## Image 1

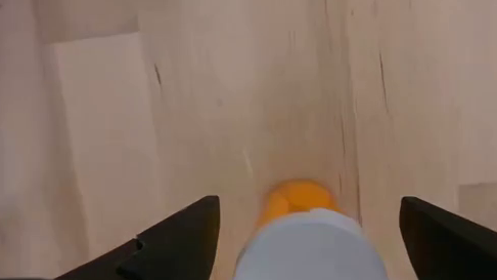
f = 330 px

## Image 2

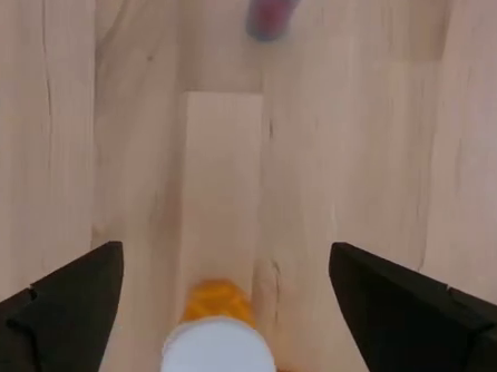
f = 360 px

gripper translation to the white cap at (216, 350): Left by 0.003m, down by 0.048m, forward by 0.011m.
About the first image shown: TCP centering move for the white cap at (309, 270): Left by 0.003m, down by 0.007m.
